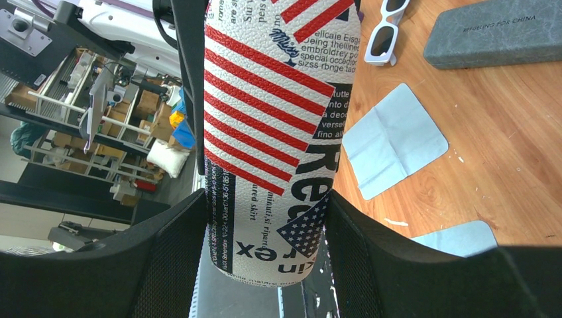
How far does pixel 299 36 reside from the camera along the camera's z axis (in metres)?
0.099

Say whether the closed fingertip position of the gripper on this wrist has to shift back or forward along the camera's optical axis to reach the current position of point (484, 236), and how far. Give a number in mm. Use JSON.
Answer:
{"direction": "forward", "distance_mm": 132}

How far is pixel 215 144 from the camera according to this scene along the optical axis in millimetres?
120

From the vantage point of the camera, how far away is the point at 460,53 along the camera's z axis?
0.327 meters

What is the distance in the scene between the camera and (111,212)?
468.4 cm

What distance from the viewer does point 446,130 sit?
1.138 ft

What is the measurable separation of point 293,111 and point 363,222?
0.048 metres

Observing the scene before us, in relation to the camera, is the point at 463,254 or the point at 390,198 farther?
the point at 390,198

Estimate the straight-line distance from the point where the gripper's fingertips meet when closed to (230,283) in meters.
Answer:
0.550

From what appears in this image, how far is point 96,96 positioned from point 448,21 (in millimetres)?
895

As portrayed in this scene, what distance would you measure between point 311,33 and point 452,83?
0.339 metres

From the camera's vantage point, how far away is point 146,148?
4.288 meters

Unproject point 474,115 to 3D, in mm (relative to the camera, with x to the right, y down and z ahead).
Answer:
(225, -48, 325)

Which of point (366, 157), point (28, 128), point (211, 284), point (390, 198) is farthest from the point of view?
point (28, 128)

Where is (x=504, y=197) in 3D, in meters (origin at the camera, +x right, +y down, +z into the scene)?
(0.222, 0.040, 0.278)

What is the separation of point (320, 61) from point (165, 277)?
3.53 inches

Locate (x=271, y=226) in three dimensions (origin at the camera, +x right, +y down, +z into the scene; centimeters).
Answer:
(-0.3, 3.1, 12.9)

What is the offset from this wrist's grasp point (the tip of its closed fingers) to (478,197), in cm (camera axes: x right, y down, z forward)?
(21.6, 2.2, 14.7)

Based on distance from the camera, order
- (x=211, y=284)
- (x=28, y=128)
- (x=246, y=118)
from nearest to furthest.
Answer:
(x=246, y=118) → (x=211, y=284) → (x=28, y=128)

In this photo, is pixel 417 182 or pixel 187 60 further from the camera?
pixel 417 182

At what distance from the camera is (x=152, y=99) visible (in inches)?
168.72

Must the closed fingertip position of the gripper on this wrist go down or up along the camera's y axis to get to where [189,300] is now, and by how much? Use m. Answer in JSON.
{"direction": "down", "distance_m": 0.039}

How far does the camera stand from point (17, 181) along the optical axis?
4136 millimetres

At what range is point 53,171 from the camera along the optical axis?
14.493 feet

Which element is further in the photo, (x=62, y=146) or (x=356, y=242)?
(x=62, y=146)

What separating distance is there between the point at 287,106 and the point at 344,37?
3.2 cm

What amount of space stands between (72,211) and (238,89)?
5283 millimetres
